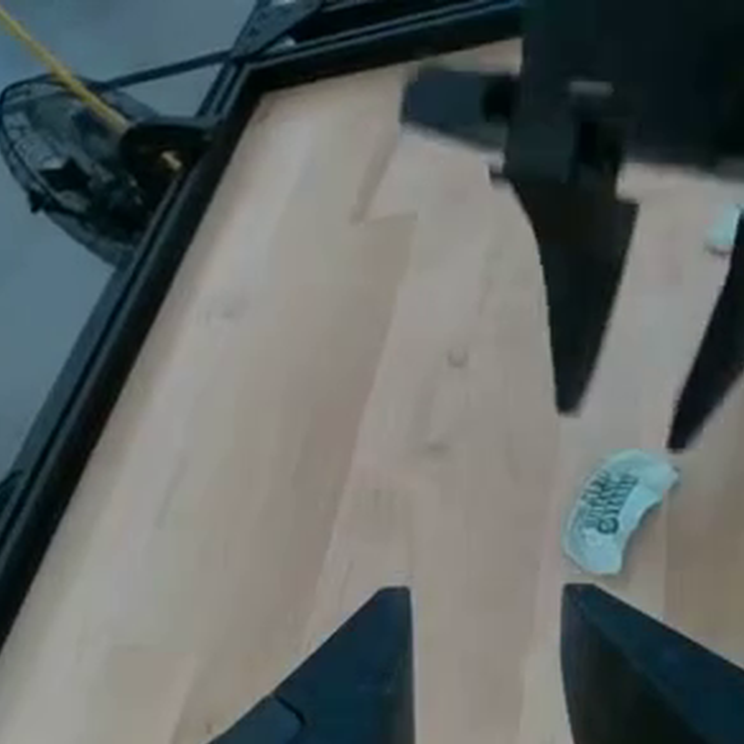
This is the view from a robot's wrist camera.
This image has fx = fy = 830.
[request] Figure out the length of the green-white packet. Answer in inches.
[reply] ~2.2 inches.
[request] Judging by the image, how wide do you think the green-white packet is, in inches?
[reply] ~1.0 inches.
[request] How far does the camera sit from the green-white packet, in inches?
[reply] ~12.5 inches.
